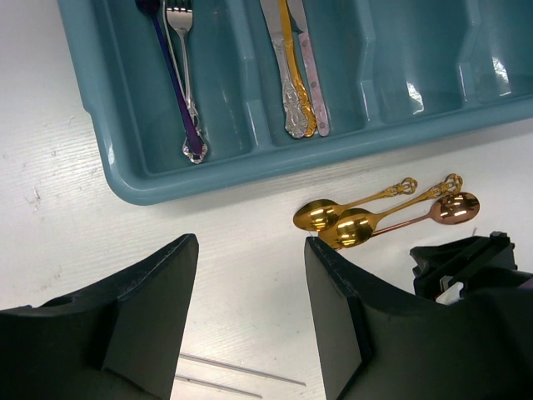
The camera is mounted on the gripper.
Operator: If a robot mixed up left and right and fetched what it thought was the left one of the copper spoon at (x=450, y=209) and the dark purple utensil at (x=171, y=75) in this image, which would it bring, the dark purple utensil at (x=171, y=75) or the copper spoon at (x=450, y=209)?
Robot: The copper spoon
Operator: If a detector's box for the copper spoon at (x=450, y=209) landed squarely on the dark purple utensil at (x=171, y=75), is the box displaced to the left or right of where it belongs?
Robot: Left
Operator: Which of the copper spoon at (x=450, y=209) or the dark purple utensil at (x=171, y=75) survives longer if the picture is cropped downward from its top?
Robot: The copper spoon
